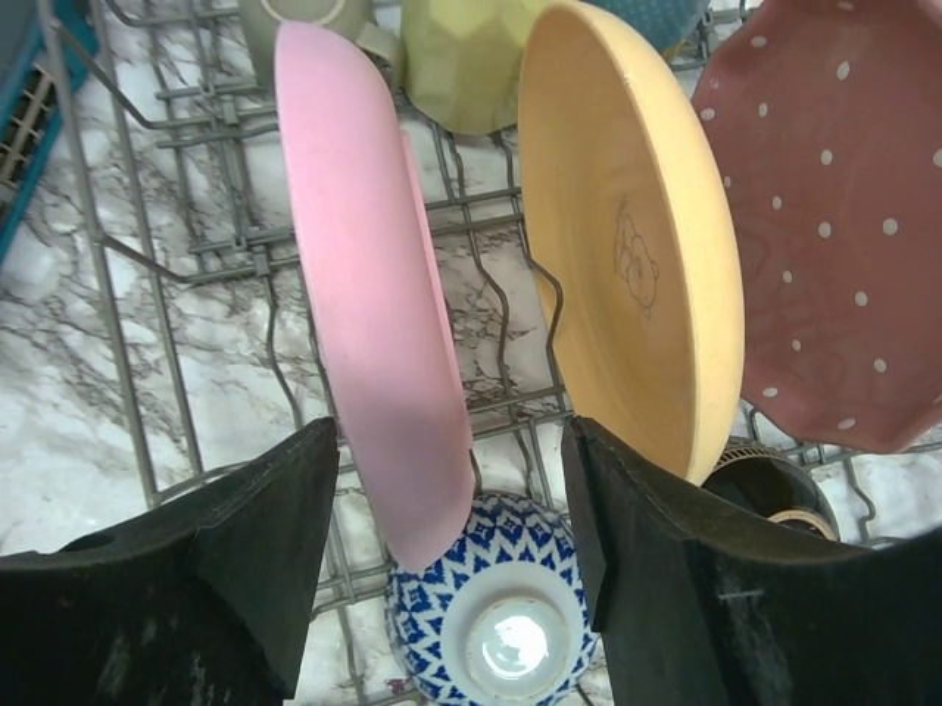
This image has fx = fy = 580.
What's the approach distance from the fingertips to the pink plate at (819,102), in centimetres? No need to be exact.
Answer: 15
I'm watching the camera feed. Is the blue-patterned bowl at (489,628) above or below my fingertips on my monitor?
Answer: Below
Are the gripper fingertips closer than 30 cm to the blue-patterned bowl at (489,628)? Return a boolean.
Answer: True
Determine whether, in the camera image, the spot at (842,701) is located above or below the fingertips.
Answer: Below
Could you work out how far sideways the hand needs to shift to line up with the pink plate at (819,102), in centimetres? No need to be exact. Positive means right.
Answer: 15
